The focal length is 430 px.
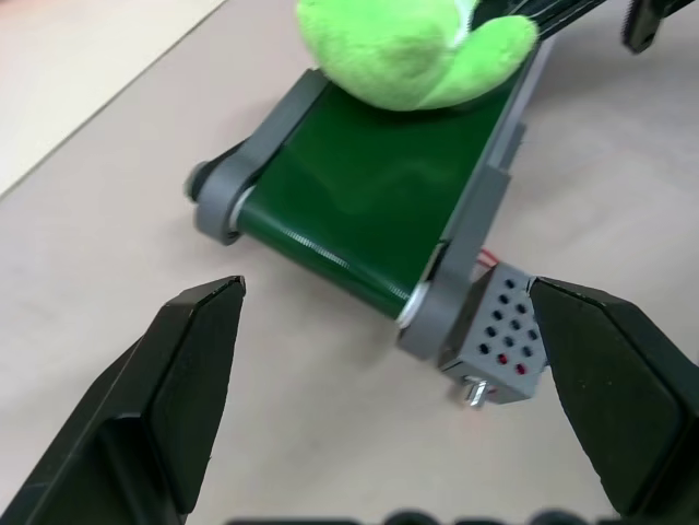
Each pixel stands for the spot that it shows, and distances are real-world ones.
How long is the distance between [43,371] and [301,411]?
4.76 inches

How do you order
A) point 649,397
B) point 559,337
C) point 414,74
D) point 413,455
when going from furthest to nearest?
point 413,455
point 414,74
point 559,337
point 649,397

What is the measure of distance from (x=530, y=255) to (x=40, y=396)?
26.6 cm

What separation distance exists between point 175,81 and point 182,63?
0.016 meters

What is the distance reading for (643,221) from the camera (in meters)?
0.282

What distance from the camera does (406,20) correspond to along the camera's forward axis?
0.154 meters

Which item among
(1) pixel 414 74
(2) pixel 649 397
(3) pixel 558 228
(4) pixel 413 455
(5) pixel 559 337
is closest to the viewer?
(2) pixel 649 397

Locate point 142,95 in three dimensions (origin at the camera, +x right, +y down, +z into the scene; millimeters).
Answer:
(-130, -106, 268)

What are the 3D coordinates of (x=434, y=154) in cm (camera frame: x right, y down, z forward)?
(3.9, -5.1, 20.0)

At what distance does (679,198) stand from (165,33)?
37.2cm

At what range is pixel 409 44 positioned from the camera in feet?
0.511

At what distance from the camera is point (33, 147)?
0.241 m

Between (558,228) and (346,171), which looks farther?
(558,228)

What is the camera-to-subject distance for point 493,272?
0.220 metres

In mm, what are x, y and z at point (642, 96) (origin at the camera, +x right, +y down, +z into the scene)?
(230, -132, 333)

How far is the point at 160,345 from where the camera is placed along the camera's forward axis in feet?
0.226

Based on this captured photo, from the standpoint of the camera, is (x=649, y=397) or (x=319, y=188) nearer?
(x=649, y=397)

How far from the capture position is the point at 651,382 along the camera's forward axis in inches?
2.49

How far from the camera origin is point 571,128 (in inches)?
12.11

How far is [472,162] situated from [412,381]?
112mm

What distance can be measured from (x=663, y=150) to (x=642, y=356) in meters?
0.324

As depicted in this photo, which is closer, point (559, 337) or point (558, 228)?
point (559, 337)

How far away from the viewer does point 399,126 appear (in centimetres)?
20.4
